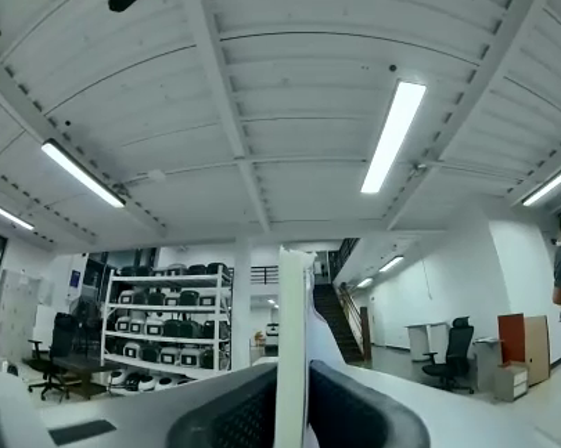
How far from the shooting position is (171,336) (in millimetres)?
2524

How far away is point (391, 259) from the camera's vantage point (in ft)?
14.073

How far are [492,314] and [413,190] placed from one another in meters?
2.127

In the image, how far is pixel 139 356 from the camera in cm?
253.8

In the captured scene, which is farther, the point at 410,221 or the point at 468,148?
the point at 410,221

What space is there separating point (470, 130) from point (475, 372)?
9.975 feet

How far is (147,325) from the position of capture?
2.715 meters

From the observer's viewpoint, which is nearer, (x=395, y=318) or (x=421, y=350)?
(x=421, y=350)

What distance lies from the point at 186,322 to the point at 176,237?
1670mm

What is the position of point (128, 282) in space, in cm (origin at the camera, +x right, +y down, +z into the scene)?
(-265.4, 91.5, 316.2)

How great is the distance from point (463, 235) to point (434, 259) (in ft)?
2.754

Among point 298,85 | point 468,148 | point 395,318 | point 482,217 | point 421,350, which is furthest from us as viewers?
point 395,318

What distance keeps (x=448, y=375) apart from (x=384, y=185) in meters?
2.720

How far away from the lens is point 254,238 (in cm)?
349.2

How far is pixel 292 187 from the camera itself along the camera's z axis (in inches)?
107.48

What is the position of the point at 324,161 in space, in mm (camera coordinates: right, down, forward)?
(481, -713, 2298)

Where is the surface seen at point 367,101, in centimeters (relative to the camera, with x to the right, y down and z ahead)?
(71.1, -107.7, 161.5)

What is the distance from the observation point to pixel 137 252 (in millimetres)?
6818

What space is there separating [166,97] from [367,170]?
1.872 meters

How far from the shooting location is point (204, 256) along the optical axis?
18.659 ft

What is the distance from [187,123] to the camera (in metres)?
1.889

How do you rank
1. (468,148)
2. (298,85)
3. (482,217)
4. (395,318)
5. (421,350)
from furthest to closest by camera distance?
(395,318) > (421,350) > (482,217) > (468,148) > (298,85)
